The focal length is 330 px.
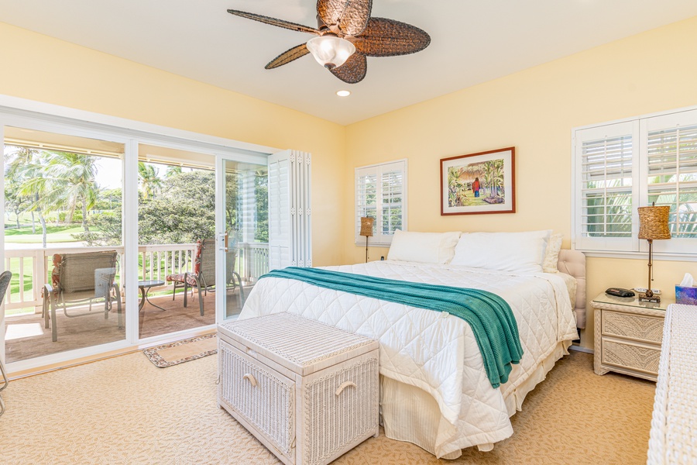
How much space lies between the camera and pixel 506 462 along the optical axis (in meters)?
1.58

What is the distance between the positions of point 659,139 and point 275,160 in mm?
3635

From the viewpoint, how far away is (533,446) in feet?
5.56

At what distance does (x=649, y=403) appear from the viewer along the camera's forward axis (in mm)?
2074

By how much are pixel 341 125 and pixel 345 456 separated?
14.2ft

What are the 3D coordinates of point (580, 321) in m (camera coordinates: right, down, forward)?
(1.99, 0.76, 2.86)

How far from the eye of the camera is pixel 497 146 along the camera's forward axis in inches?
136

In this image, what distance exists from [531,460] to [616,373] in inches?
56.6

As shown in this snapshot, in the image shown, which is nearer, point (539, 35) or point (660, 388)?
point (660, 388)

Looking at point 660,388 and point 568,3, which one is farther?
point 568,3

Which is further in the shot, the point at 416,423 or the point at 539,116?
the point at 539,116

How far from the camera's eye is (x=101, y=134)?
9.87ft

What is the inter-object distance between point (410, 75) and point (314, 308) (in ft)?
8.38

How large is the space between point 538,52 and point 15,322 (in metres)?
4.99

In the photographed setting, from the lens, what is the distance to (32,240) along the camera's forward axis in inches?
108

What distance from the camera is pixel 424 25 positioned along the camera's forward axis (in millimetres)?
2562

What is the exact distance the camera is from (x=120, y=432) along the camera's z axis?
1844 millimetres

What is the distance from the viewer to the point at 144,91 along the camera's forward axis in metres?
3.14

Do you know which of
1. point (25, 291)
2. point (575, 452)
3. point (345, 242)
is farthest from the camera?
point (345, 242)

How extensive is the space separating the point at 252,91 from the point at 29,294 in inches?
111

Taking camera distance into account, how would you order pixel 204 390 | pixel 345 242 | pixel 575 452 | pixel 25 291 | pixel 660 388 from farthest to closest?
pixel 345 242 → pixel 25 291 → pixel 204 390 → pixel 575 452 → pixel 660 388

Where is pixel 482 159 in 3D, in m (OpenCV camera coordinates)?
(1.42, -0.78, 3.53)

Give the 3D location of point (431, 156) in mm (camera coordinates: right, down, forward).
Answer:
(998, -914, 3990)
